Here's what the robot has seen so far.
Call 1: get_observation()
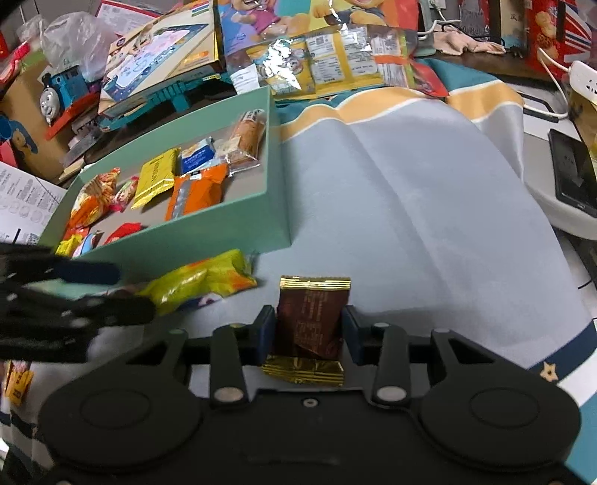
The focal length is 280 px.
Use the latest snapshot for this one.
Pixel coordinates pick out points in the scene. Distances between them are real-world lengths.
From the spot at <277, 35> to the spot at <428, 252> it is 39 centimeters.
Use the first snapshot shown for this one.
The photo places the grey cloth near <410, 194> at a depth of 22 centimeters.
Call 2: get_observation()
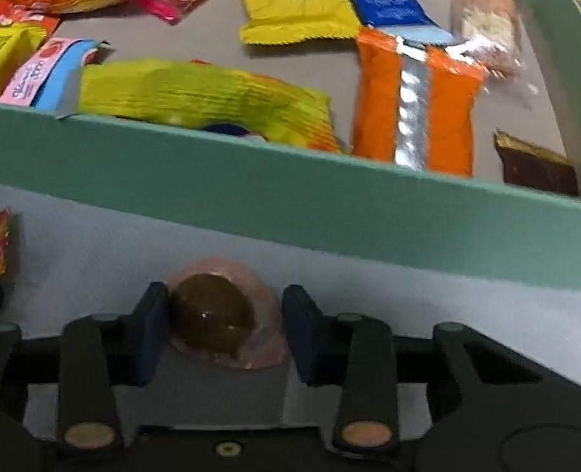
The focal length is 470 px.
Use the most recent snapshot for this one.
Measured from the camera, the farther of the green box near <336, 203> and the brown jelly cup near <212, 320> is the green box.
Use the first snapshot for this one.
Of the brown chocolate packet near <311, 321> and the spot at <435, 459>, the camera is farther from the brown chocolate packet near <311, 321>.
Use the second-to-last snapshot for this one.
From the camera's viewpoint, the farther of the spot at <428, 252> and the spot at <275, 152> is the spot at <275, 152>.
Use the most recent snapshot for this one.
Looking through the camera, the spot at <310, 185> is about 15 centimeters away.
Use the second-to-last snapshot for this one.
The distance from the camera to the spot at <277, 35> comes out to 34 centimeters.
